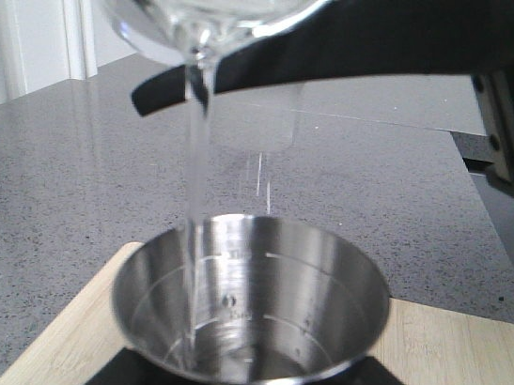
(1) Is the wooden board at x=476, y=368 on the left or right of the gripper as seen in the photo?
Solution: right
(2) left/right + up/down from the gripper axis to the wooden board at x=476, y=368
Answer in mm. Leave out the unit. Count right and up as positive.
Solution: 132, -105
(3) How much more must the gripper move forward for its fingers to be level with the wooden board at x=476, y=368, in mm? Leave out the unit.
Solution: 114
